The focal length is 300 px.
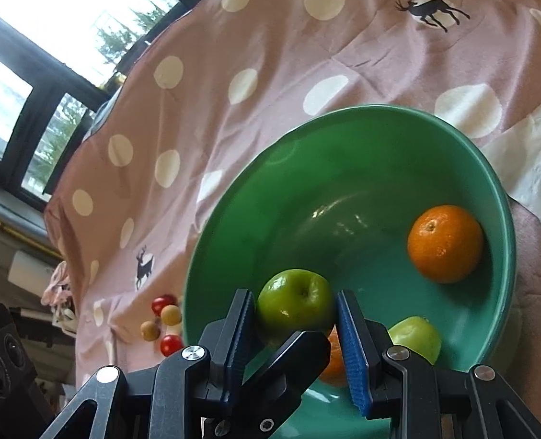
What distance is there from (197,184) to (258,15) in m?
0.309

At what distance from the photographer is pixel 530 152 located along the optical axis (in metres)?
0.144

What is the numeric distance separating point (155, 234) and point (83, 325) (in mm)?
349

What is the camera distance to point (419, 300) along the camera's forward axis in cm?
16.3

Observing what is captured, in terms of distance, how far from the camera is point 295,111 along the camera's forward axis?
35.6cm

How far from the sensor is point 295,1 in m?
0.378

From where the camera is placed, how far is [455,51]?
9.23 inches

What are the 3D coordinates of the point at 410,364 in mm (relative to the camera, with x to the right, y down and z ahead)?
(37, 39, 66)

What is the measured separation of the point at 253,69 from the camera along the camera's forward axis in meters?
0.438

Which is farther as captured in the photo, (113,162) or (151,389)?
(113,162)

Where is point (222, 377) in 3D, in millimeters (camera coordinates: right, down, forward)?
(-14, 42, 71)

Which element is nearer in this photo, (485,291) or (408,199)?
(485,291)

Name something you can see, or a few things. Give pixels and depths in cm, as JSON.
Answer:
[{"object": "shiny green apple", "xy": [295, 301], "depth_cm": 10.3}, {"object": "orange", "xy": [445, 243], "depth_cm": 13.2}, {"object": "deep green bowl", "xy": [392, 143], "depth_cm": 17.5}]

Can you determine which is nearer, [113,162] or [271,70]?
[271,70]

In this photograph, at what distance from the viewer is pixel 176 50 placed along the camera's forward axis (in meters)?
0.490

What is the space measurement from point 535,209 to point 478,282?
66mm

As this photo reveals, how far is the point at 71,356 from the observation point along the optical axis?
5.347ft

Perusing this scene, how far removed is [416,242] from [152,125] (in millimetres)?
533
